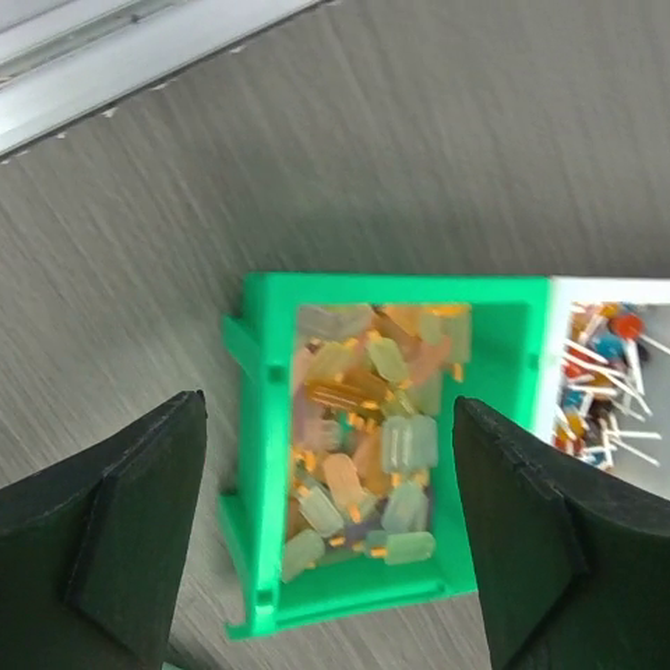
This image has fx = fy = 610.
Measured from the fingertips, the green plastic bin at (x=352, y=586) is 17.3 cm away.
